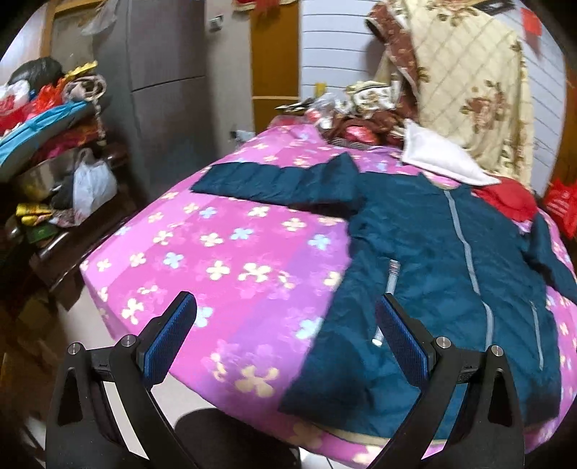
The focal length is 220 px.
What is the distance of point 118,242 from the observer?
0.382 metres

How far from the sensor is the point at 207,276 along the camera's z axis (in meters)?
0.326

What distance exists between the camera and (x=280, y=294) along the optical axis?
11.99 inches

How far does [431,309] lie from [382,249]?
0.127 metres

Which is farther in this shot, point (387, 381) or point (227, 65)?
point (227, 65)

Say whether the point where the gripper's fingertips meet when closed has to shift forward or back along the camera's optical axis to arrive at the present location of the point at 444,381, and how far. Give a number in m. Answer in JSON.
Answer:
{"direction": "back", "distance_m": 0.086}

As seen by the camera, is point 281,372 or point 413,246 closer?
point 281,372

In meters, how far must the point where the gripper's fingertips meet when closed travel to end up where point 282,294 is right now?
0.181

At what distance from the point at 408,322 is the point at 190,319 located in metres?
0.102

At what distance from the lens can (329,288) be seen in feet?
1.022

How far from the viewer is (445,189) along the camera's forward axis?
0.524 m

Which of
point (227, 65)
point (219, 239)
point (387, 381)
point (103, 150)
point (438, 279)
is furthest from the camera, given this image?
point (227, 65)

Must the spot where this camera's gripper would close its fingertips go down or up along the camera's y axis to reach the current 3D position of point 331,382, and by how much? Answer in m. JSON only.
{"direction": "down", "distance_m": 0.106}

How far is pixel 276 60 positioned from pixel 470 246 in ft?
4.408

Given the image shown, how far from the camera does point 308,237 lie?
39.7 centimetres

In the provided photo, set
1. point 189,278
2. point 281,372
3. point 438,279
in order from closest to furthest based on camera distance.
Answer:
point 281,372, point 438,279, point 189,278

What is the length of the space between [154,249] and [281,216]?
259mm

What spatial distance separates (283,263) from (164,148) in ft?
3.457

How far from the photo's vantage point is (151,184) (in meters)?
1.001

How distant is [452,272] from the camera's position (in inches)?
10.71

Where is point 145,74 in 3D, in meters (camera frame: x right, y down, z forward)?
(-0.646, -0.741, 0.665)

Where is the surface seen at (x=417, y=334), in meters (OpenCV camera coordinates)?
(0.052, 0.039, 0.070)

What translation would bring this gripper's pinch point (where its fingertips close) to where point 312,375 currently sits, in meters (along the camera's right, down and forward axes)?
(0.026, 0.102, 0.055)

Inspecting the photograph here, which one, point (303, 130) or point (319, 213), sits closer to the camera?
point (319, 213)

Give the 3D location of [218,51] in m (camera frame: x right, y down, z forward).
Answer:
(-0.473, -1.299, 1.112)

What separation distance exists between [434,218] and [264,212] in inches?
14.83

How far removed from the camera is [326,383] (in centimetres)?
17.7
